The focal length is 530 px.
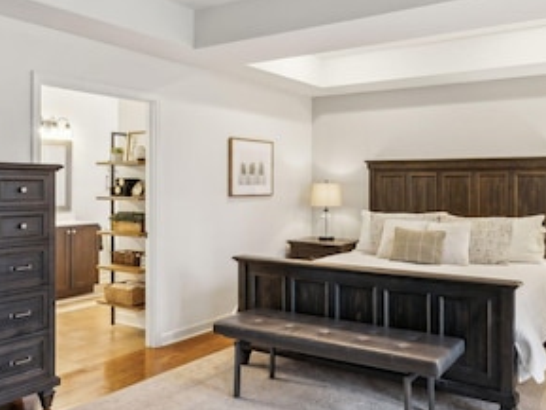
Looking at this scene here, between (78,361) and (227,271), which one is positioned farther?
(227,271)

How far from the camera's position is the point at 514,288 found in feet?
9.42

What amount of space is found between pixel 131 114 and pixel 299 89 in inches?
73.4

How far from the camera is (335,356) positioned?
302 cm

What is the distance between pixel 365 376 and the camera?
3691 mm

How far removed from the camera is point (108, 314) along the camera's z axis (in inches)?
235

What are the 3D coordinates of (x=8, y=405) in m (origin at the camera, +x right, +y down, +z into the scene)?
(-1.57, 1.20, 3.56)

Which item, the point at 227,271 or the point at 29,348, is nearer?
the point at 29,348

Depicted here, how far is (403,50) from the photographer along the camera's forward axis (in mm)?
5160

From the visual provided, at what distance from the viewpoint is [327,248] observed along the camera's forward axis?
560cm

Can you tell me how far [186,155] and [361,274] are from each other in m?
2.11

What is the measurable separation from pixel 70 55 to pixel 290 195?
289 cm

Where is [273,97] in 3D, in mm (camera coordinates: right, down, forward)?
(32, -1197, 5825)

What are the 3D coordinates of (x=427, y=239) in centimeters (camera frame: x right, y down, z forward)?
(133, 28, 436)

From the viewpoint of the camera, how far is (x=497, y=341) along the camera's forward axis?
2.94 meters

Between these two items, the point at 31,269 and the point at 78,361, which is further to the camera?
the point at 78,361

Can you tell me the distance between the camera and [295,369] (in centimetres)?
390

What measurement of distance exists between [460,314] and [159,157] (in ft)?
9.07

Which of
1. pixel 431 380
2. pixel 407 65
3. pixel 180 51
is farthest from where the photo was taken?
pixel 407 65

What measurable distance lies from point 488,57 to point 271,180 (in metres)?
2.57

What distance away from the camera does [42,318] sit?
11.4 feet

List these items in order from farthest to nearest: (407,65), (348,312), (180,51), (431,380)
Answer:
(407,65), (180,51), (348,312), (431,380)

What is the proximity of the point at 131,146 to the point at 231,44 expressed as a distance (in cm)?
219
